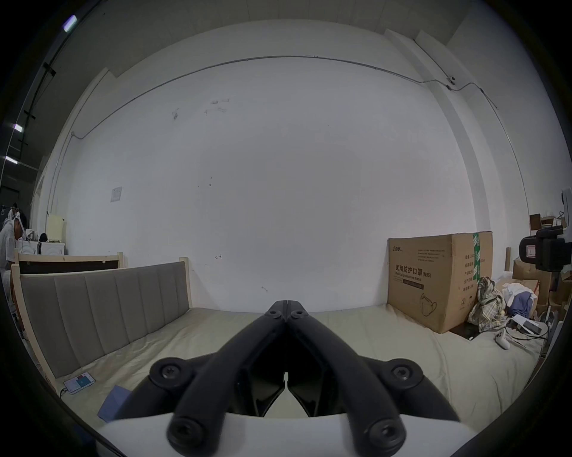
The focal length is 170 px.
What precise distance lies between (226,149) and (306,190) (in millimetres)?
732

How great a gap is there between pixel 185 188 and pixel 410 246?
1.70 metres

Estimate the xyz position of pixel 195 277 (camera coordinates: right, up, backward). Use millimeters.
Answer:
(-689, -366, -1136)

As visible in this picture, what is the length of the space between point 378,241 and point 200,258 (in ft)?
4.38

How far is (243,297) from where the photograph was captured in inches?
44.04

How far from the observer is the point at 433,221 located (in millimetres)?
1126

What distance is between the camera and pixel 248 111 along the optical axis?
4.121ft

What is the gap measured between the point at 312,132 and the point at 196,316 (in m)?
1.62

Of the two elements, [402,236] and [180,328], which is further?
[402,236]

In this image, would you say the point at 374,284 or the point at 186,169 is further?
the point at 186,169

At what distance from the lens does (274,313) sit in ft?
0.30

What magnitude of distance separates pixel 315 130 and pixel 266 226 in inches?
34.72

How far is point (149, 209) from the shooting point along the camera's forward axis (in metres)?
1.20

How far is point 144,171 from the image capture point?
48.67 inches

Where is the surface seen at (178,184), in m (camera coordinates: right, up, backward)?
(-0.916, 0.378, -1.209)

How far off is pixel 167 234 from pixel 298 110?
153.1 cm

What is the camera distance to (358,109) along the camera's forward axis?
1231 millimetres

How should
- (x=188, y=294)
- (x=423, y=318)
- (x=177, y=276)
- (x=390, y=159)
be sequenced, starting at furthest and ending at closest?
(x=390, y=159)
(x=188, y=294)
(x=177, y=276)
(x=423, y=318)

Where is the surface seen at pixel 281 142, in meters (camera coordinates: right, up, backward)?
(-0.039, 0.684, -1.217)

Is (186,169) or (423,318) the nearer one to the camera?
(423,318)

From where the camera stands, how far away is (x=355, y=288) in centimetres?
110.9

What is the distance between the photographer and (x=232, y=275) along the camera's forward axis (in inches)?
44.65

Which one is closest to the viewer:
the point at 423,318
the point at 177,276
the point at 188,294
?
the point at 423,318
